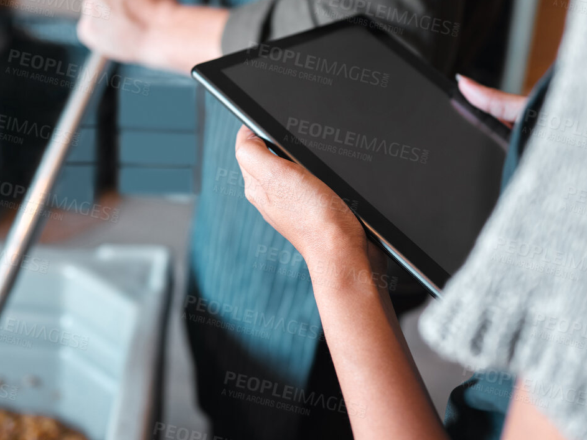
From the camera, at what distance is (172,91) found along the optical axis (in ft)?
6.22

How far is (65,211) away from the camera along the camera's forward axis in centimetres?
208

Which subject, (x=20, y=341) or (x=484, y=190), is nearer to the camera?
(x=484, y=190)

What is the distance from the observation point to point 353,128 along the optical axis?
51 centimetres

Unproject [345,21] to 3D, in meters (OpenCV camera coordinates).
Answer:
(0.04, -0.15, 0.60)

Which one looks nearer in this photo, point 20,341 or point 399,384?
point 399,384

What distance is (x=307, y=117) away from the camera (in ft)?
1.65

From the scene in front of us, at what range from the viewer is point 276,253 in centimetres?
73

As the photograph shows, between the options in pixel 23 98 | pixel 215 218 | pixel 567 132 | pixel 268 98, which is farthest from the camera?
pixel 23 98

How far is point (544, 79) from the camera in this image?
40 cm

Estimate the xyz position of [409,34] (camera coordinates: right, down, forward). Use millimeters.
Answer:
(100, -160, 667)

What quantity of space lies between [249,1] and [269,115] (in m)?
0.35

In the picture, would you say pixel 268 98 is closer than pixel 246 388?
Yes

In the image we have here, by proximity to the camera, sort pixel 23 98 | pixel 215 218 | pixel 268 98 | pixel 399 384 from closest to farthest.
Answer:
1. pixel 399 384
2. pixel 268 98
3. pixel 215 218
4. pixel 23 98

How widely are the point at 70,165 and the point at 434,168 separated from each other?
164 centimetres

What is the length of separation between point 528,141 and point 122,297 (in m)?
0.62

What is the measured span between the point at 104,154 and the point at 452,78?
61.3 inches

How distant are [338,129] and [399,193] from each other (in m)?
0.06

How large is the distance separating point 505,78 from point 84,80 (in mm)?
1373

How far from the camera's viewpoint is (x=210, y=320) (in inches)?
36.0

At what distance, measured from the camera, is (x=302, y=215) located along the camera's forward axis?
1.46 feet

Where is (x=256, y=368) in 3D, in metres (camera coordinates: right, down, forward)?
(-0.04, 0.16, 0.85)

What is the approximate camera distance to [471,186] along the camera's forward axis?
20.2 inches
